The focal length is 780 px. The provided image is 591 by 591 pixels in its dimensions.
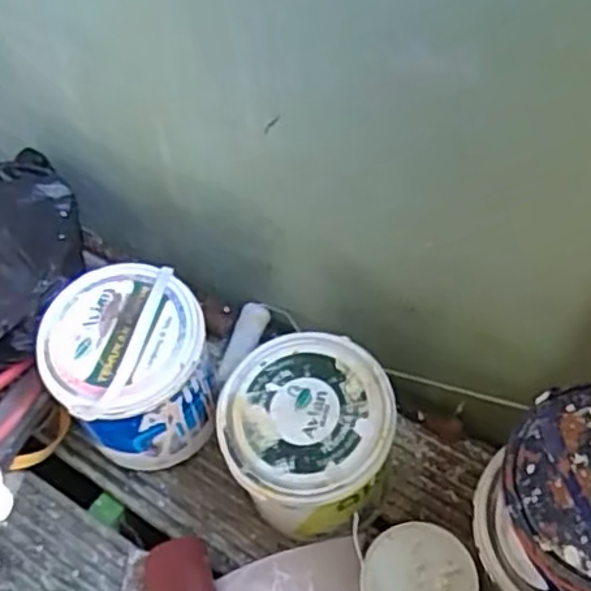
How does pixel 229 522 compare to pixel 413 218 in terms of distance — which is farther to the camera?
pixel 229 522

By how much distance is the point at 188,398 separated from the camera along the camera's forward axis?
0.887 meters

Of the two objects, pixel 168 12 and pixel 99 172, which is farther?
pixel 99 172

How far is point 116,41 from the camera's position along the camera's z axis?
823mm

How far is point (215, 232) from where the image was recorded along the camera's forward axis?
0.979 m

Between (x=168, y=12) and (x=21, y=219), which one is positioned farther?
(x=21, y=219)

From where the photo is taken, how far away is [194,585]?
84.3 centimetres

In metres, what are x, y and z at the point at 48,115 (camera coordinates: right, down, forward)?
(-0.321, -0.235, 1.008)

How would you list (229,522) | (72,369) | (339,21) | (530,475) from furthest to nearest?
(229,522)
(72,369)
(339,21)
(530,475)

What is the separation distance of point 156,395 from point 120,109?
0.333m

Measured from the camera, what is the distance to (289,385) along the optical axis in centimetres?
82.0

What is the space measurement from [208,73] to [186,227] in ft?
0.896

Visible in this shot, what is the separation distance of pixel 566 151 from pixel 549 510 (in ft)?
0.871

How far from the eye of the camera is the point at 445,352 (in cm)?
89.3

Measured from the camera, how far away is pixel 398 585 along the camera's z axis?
2.437 feet

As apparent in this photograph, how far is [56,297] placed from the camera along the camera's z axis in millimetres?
885

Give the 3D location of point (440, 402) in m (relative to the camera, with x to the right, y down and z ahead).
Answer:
(0.175, 0.129, 0.956)

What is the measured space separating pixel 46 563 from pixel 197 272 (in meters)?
0.392

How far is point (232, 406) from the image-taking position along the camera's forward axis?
0.816 metres

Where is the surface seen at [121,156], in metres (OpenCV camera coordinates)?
(-0.217, -0.173, 0.971)

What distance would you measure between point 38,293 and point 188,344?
0.667ft

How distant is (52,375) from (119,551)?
23.4 centimetres

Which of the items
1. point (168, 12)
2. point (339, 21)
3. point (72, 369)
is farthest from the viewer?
point (72, 369)
